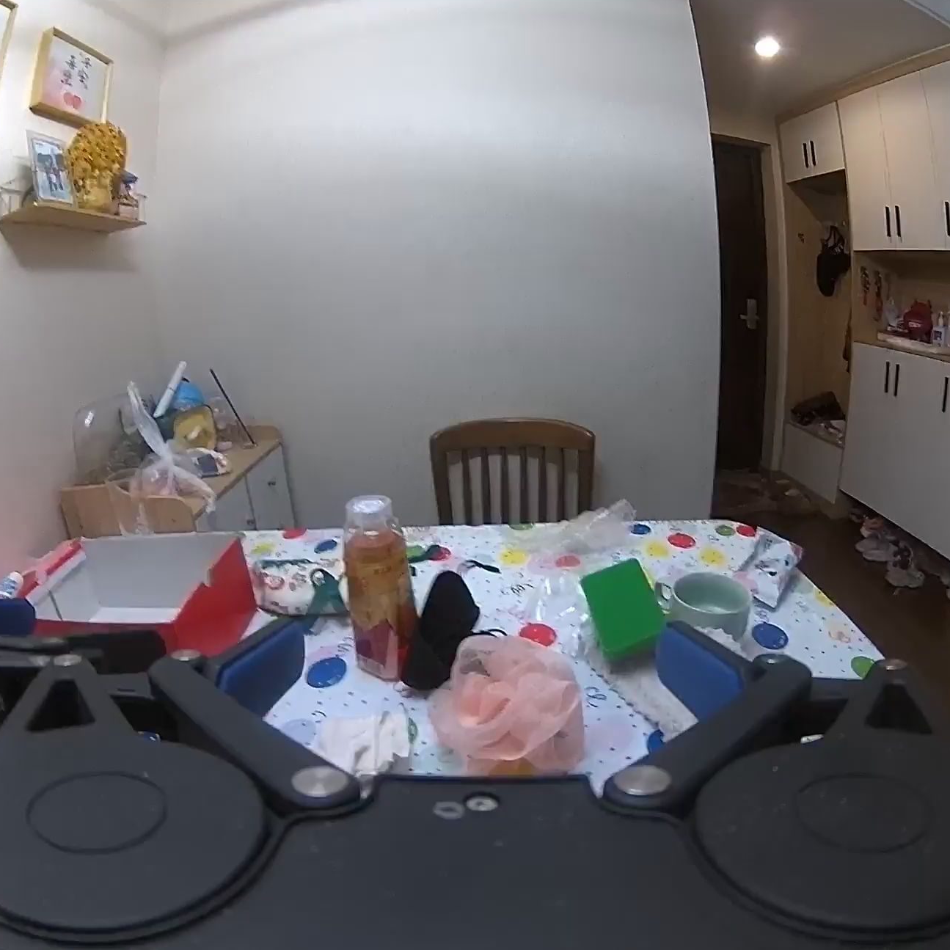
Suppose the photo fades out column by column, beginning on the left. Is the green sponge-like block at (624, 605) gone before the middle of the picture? no
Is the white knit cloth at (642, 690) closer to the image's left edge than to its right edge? no
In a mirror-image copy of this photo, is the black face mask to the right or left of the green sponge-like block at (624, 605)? right
